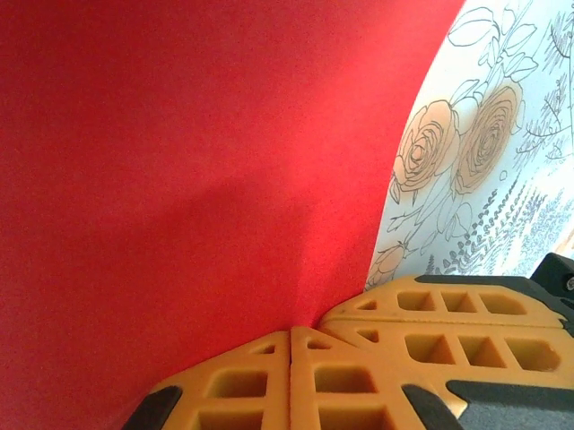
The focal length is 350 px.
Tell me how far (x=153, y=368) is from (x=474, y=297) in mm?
90

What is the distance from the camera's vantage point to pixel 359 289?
0.363 feet

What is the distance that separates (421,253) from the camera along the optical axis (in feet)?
0.420

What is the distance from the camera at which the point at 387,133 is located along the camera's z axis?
8.1 cm

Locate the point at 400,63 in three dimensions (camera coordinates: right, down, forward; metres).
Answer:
(0.024, -0.032, 0.073)

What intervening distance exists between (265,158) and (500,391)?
0.226 ft

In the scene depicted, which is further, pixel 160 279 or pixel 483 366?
pixel 483 366

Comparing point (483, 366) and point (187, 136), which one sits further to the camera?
point (483, 366)

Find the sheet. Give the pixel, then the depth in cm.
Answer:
[160,161], 5.2 cm

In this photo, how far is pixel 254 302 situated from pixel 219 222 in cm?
2.4

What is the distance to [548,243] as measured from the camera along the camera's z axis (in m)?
0.310

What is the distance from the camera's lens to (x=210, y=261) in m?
0.065

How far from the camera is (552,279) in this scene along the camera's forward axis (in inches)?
4.87

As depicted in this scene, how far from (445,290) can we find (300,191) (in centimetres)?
6.6

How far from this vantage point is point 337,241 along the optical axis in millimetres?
88

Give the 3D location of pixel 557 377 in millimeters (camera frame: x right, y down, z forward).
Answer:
(60, 35, 76)

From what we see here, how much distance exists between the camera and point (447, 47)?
0.082 metres
